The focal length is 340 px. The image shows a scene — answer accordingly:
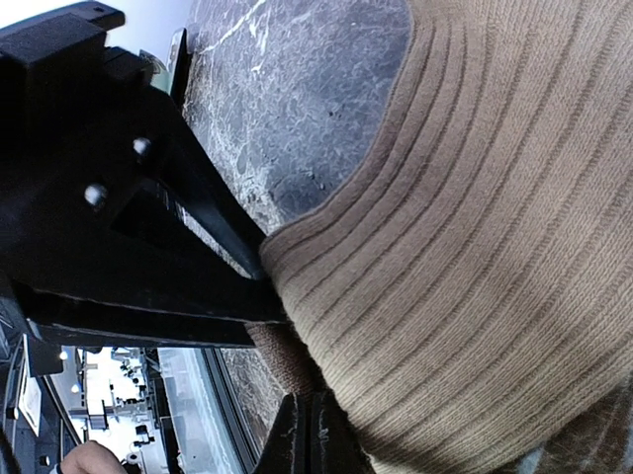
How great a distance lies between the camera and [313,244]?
84 mm

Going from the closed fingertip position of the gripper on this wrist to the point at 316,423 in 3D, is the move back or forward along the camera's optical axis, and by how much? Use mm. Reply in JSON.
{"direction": "back", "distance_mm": 19}

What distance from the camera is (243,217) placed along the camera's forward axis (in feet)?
0.323

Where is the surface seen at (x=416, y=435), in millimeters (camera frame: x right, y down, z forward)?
(23, 42, 61)

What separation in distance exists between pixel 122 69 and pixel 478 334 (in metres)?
0.105

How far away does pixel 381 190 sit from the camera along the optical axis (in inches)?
2.97

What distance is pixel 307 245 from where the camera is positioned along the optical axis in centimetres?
8.5

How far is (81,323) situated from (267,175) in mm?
97

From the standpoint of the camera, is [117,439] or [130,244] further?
[117,439]

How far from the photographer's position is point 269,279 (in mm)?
95

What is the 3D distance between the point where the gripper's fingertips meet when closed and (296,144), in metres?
0.091

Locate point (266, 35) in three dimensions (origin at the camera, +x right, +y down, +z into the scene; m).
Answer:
(-0.021, -0.104, 0.153)

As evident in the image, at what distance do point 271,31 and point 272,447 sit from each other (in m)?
0.171

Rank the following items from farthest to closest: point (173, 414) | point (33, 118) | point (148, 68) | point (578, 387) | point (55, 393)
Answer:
point (55, 393) → point (173, 414) → point (148, 68) → point (33, 118) → point (578, 387)

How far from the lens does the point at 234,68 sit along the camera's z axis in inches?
7.79

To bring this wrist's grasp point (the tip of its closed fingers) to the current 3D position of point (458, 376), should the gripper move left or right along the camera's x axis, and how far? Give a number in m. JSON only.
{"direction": "right", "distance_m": 0.028}

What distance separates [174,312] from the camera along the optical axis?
0.249 ft

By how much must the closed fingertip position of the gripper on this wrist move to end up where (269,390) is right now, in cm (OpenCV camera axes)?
(-1.8, 2.0, 5.3)

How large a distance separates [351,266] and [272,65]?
11.4 centimetres

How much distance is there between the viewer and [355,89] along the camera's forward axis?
9.0 cm

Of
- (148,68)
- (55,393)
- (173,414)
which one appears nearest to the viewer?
(148,68)

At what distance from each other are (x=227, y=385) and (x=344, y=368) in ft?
0.541

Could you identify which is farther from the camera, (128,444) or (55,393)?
(55,393)

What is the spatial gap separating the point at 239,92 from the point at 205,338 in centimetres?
14.9

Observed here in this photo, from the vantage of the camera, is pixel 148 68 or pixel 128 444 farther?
pixel 128 444

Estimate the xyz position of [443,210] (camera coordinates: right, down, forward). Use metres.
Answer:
(0.026, -0.005, 0.061)

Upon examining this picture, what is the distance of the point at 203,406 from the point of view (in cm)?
27.0
